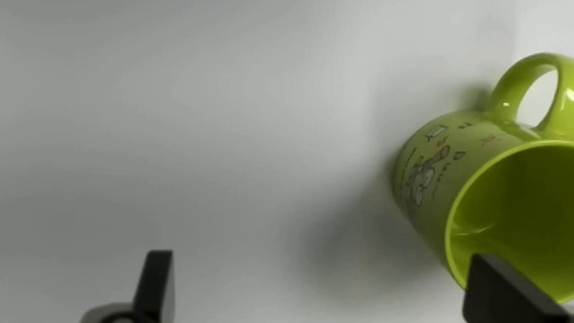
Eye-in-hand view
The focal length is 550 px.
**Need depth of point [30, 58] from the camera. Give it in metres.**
0.317 metres

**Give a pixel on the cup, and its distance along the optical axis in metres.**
[430, 178], 0.294 metres

